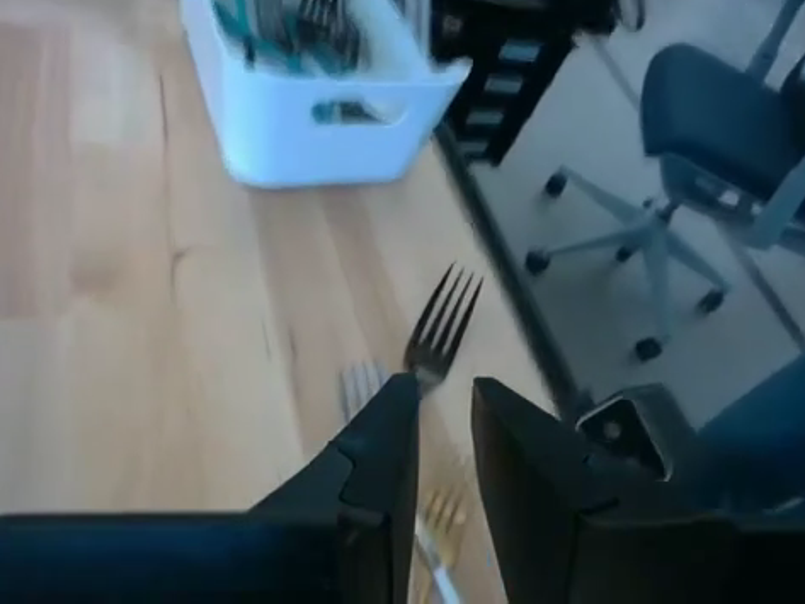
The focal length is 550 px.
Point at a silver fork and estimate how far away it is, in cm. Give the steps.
Position in the image: (441, 324)
Edge pixels: (420, 318), (461, 338)
Span in pixels = √((461 − 420)² + (338 − 318)²) = 46 px
True span ≈ 2.5 cm
Depth = focal length × true span ÷ span in pixels = 550 × 2.5 ÷ 46 = 29.9 cm
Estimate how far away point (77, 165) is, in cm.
29.3
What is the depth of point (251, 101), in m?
0.272
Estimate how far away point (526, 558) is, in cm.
7.5
